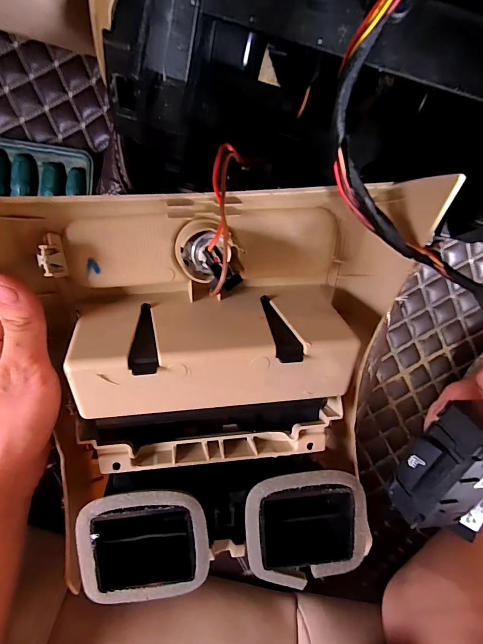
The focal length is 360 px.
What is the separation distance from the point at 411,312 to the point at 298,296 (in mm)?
359

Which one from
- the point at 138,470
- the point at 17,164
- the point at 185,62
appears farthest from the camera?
the point at 17,164

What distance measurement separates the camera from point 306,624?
267 millimetres

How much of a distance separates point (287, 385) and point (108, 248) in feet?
0.415

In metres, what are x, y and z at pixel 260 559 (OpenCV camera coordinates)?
(0.011, 0.148, 0.200)

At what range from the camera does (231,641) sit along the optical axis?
0.243m

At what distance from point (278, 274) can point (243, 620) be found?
0.905 ft

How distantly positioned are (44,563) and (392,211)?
1.063 ft

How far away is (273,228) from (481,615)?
0.277 m

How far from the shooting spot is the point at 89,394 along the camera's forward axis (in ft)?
0.583

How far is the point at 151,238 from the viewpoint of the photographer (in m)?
0.208

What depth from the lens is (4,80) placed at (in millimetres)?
475

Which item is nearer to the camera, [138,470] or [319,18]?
[319,18]

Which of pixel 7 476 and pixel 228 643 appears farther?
pixel 228 643

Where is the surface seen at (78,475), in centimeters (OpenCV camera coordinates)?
(-12.6, 12.1, 25.0)

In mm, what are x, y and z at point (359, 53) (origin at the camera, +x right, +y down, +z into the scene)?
(44, -101, 166)

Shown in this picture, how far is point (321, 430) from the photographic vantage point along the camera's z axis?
256mm

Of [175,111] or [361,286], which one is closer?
[175,111]

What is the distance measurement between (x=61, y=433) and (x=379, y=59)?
288 mm

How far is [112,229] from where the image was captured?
7.92 inches

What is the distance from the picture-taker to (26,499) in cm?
19.3

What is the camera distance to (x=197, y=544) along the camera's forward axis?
0.635 feet

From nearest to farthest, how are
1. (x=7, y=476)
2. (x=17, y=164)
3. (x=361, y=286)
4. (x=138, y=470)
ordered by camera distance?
(x=7, y=476), (x=138, y=470), (x=361, y=286), (x=17, y=164)
